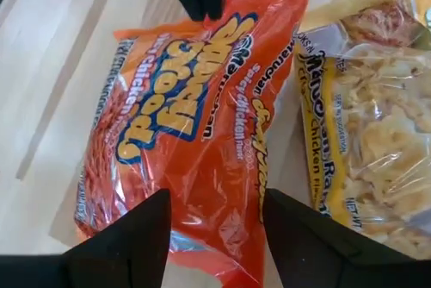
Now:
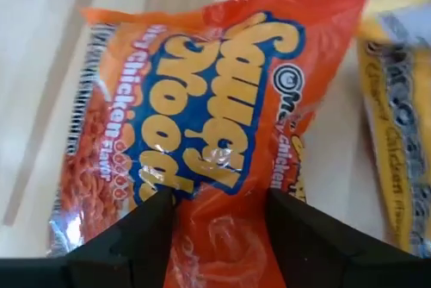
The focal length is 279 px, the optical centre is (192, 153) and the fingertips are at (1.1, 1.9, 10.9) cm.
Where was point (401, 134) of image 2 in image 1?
[319, 124]
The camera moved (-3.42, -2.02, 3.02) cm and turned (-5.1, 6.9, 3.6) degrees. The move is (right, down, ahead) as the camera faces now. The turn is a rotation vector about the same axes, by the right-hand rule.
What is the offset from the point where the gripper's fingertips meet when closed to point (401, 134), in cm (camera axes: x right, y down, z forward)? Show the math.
In image 1: (319, 124)
Lens distortion: small
Corrected for the turn = (319, 124) rotated by (5.1, -6.9, -3.6) degrees = (279, 94)
Disparity in x = 279 - 401 = -122 px
Pixels from centre = 279 - 192 = 87 px
Depth = (focal length * move right - pixels from centre * move ahead) / disparity = (279 * (-3.42) - 87 * 3.02) / (-122) = (-954.18 - 262.74) / (-122) = -1216.92 / (-122) = 10.0 cm
Right of the camera = (x - centre x) * depth / focal length = (401 - 192) * 10.0 / 279 = 7.5 cm
Down from the camera = (y - centre y) * depth / focal length = (134 - 153) * 10.0 / 279 = -0.7 cm
Offset = (right, down, depth) - fingertips = (7.5, -0.7, 10.0) - (1.1, 1.9, 10.9) = (6.4, -2.6, -0.9) cm
Between the fingers? no
